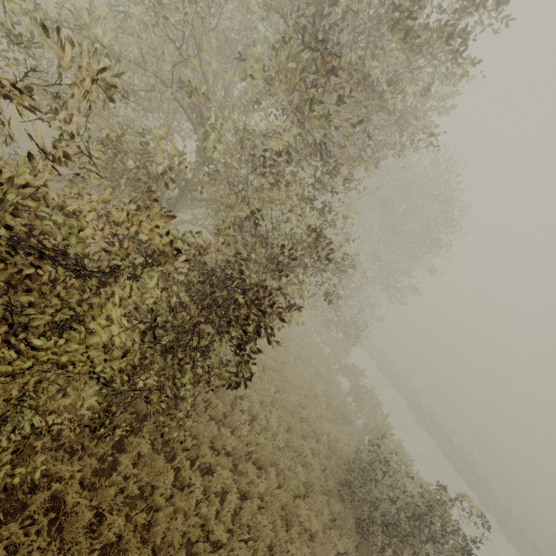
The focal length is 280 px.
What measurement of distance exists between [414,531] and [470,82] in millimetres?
12689

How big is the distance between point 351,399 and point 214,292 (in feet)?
64.6

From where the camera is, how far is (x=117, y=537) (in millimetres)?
5445

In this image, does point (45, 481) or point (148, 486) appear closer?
point (45, 481)

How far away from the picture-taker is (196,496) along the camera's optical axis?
715cm

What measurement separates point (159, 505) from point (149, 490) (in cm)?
39

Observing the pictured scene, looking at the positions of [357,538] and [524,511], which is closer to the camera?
[357,538]

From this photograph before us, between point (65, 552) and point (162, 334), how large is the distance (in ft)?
12.8

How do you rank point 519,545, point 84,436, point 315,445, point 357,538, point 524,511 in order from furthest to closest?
point 524,511
point 519,545
point 315,445
point 357,538
point 84,436

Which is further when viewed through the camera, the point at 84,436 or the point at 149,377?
the point at 84,436

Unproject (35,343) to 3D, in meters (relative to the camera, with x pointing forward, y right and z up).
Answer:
(2.39, -2.09, -0.56)

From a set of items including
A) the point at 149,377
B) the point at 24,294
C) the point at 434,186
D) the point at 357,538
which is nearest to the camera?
the point at 24,294

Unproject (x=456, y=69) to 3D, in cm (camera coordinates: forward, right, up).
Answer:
(421, 271, 315)

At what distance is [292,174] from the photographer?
19.1 ft

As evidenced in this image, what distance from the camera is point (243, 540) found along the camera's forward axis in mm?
7285

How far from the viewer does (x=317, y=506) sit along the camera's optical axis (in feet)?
30.5

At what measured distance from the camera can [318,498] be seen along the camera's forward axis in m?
9.77

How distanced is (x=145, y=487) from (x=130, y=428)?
5.27 feet

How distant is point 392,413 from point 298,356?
54.8ft

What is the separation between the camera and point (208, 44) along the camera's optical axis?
7945 mm

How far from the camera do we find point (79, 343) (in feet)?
9.55

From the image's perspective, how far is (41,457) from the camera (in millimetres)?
3885
